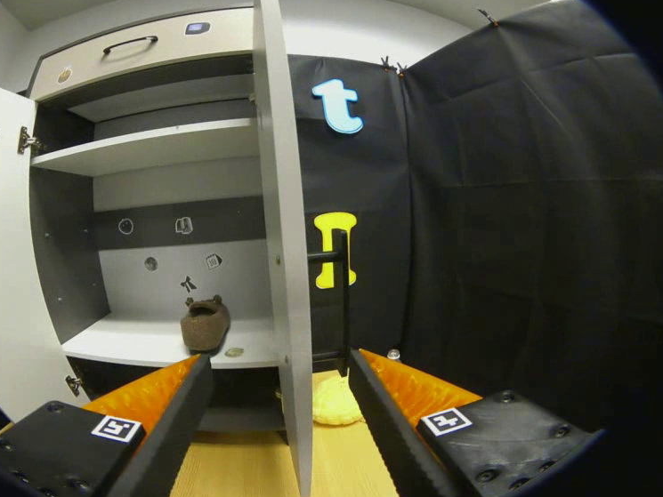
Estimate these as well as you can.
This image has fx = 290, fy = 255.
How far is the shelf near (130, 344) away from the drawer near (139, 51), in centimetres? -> ~66.4 centimetres
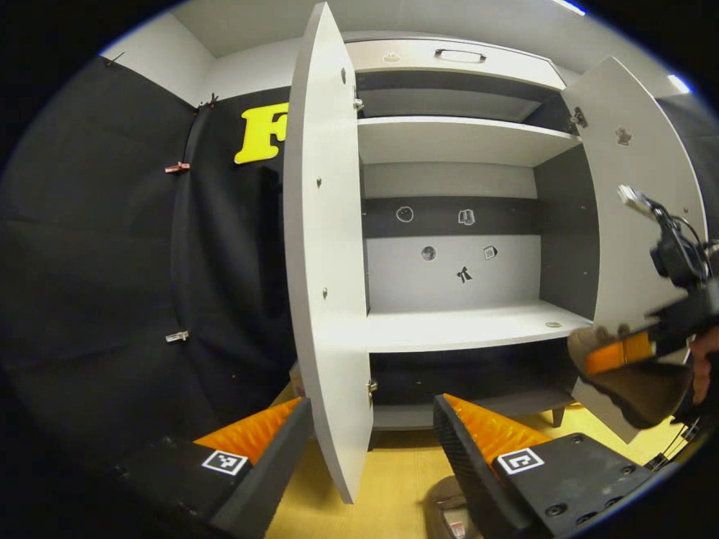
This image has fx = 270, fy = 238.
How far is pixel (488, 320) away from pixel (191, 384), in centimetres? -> ~102.7 centimetres
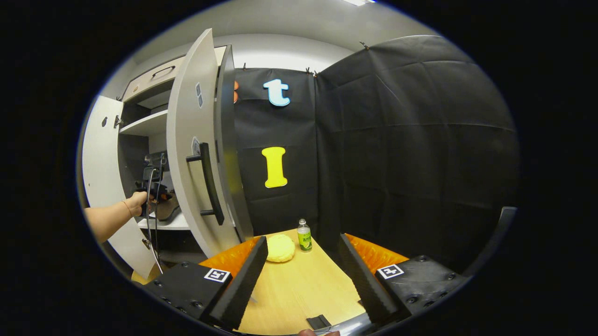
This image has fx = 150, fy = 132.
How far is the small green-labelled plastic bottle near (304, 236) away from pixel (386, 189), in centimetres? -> ~48.3 centimetres
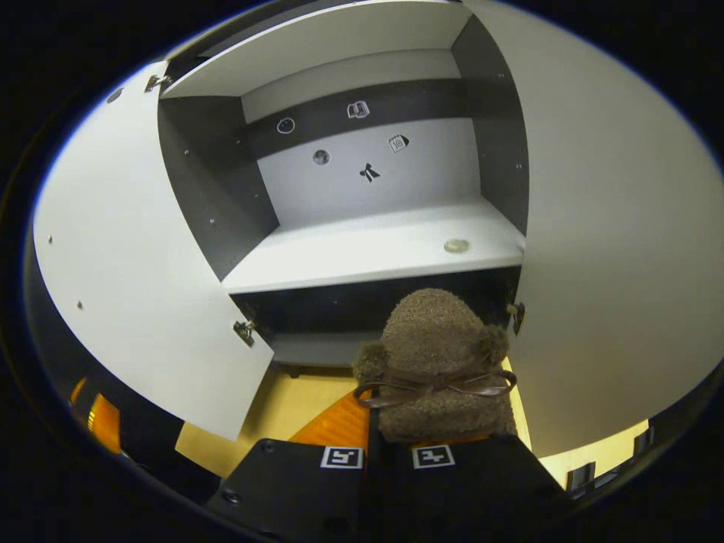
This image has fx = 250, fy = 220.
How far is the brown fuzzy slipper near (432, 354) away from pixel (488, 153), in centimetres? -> ~41.4 centimetres
